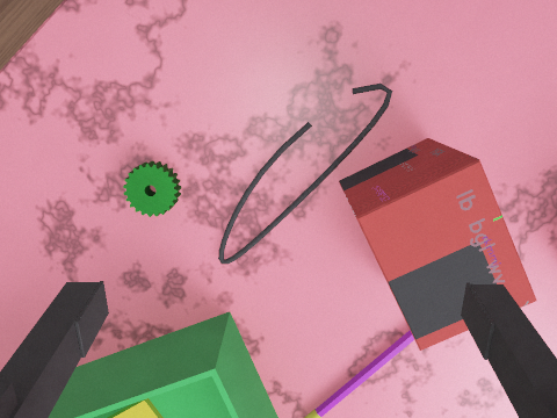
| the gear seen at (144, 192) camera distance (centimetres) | 28.7 |
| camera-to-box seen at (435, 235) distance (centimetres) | 21.6 |
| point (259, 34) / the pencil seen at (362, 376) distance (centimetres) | 21.6 |
